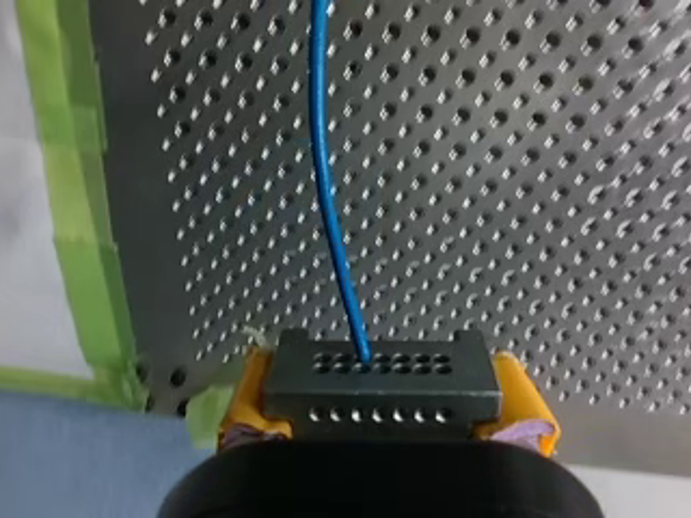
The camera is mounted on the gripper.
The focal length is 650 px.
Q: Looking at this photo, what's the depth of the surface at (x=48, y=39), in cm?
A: ~37.1 cm
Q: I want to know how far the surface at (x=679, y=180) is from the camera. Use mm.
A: ~350 mm
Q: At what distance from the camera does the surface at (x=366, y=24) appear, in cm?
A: ~33.7 cm
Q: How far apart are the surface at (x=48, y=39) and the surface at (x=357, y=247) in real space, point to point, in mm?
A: ~208 mm
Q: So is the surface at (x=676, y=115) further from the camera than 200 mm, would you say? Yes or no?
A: yes
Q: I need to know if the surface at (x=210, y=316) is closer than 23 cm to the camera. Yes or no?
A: no
